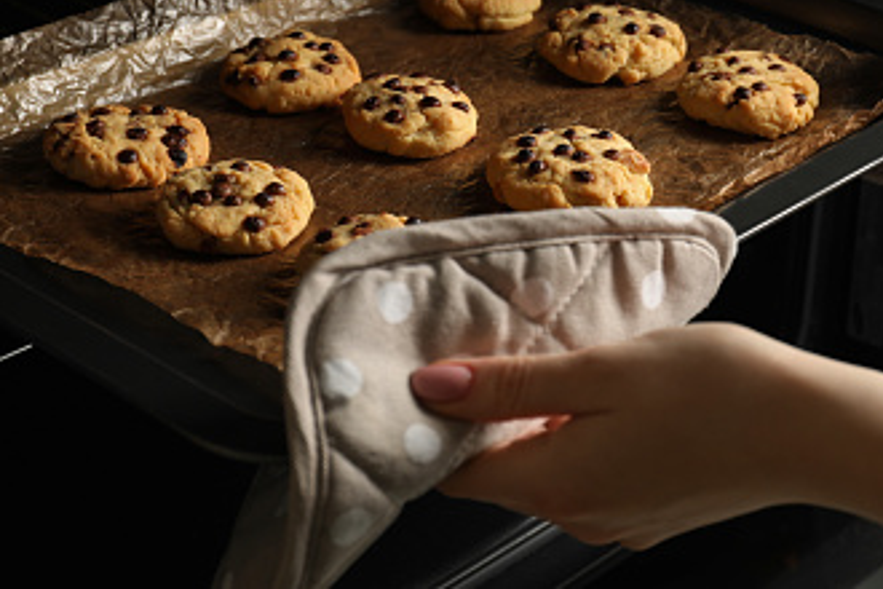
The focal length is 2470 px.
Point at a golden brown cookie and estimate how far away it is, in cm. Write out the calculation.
Location: (124, 145)
Opposite edges: (44, 148), (207, 140)
Size in the image = sqrt((207 - 44)^2 + (148 - 140)^2) = 163 px
True size: about 6.7 cm
Distance from the camera = focal length * true size / size in the image = 2470 * 6.7 / 163 = 101.5 cm
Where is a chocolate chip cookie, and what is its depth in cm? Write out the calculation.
Location: (568, 170)
Opposite edges: (488, 167), (648, 170)
Size in the image = sqrt((648 - 488)^2 + (170 - 167)^2) = 160 px
True size: about 6.5 cm
Distance from the camera = focal length * true size / size in the image = 2470 * 6.5 / 160 = 100.3 cm
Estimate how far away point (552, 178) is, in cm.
99.9
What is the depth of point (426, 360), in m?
0.81
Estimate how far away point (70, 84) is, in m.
1.08
